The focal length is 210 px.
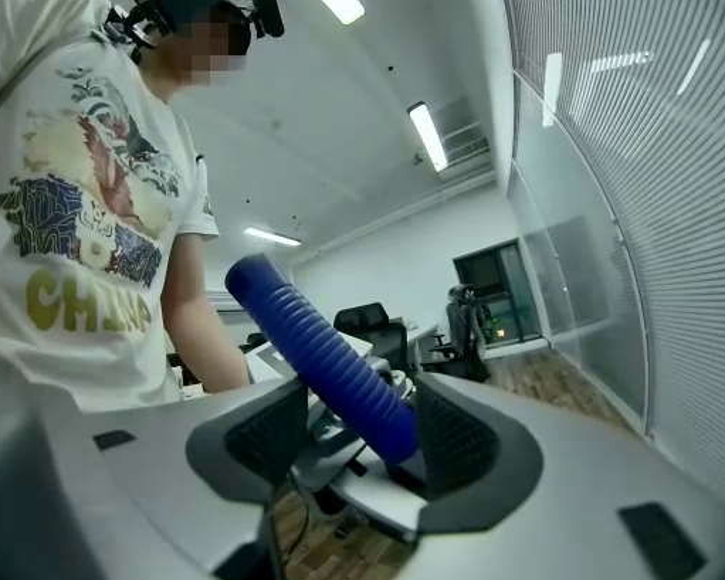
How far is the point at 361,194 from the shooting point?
436.5cm

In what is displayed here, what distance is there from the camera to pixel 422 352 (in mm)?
3475

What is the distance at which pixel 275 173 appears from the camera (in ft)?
10.393

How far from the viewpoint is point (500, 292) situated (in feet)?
12.285

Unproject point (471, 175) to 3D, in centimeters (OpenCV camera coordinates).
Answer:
(206.7, -211.5, 341.9)

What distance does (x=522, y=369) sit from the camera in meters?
2.587

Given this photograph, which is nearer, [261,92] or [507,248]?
[261,92]

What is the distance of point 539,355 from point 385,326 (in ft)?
10.105

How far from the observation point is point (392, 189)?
4368 millimetres

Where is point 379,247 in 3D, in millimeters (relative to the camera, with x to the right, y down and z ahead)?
(384, -948, 4688)

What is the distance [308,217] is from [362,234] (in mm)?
1324

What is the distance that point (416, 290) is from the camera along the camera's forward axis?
4.323 m

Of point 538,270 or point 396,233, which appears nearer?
point 538,270

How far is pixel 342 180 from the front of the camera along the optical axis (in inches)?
150.08

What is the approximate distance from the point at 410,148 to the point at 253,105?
2.639 meters

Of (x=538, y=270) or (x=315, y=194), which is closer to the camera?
(x=538, y=270)

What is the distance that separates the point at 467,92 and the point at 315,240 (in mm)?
4560
